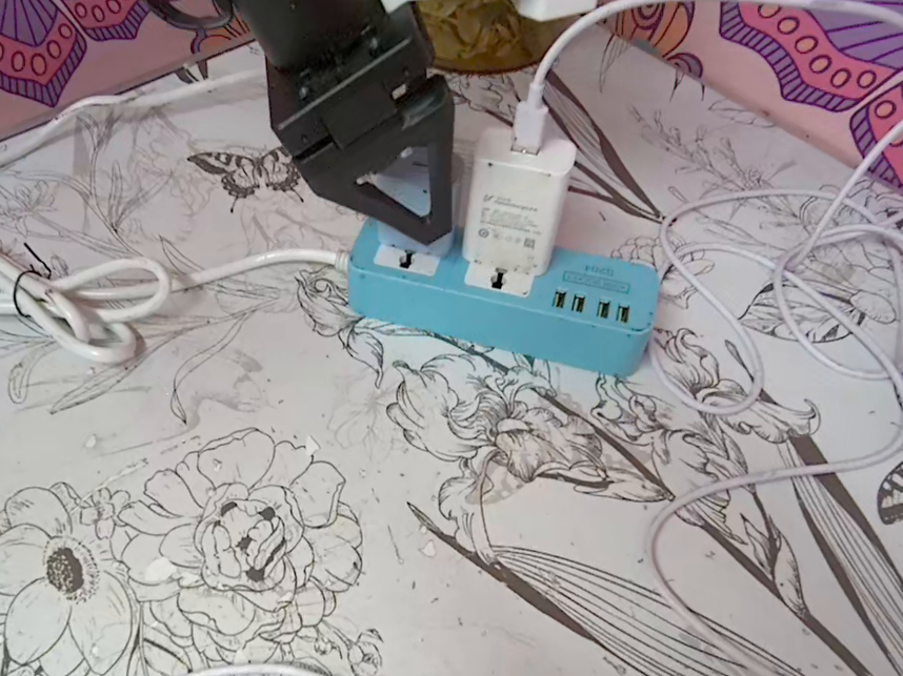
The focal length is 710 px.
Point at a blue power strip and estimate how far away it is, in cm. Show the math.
Location: (575, 315)
Opposite edges: (348, 266), (650, 323)
Apparent size = sqrt((650 - 348)**2 + (323 - 266)**2) = 307 px
True size ~ 15.4 cm
Distance = focal length * true size / apparent size = 710 * 15.4 / 307 = 35.6 cm
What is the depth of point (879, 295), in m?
0.394
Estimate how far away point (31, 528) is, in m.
0.330
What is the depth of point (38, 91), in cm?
57.9
